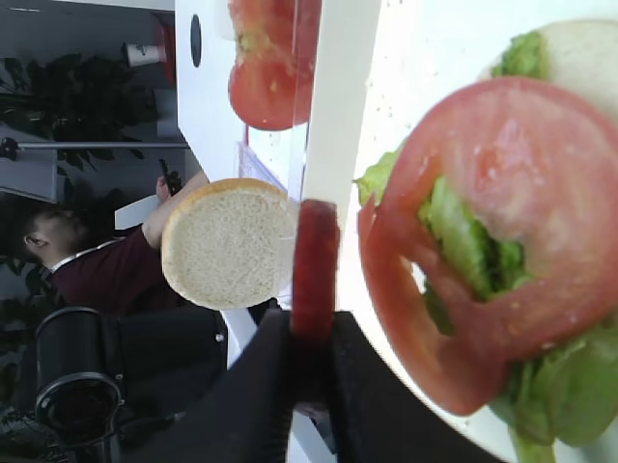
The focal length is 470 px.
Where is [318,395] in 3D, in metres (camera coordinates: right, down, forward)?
(0.001, 0.039, 0.103)

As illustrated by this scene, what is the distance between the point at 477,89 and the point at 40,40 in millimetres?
3167

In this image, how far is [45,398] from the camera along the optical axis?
36.3 centimetres

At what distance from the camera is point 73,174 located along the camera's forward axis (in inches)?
122.74

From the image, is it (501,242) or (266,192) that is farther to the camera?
(266,192)

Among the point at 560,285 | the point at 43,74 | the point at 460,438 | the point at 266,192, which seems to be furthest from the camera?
the point at 43,74

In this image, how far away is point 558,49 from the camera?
0.369ft

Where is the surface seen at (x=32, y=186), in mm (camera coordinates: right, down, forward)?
(-787, -86, 1340)

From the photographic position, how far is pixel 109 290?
1363 millimetres

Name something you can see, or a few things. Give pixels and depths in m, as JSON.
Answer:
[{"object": "lettuce", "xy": [465, 242], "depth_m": 0.121}, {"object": "tomato slice", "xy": [502, 193], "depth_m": 0.110}, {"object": "patty", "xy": [316, 254], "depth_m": 0.098}]

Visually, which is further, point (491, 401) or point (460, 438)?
point (491, 401)

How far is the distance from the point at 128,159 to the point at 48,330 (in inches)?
118.97

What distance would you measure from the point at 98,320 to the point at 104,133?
2.810m

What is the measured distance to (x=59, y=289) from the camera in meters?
1.403

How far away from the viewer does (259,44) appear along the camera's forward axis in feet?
0.728

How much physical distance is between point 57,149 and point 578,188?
1671 millimetres

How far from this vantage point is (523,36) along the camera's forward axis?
0.391ft

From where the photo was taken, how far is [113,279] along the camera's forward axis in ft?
4.467
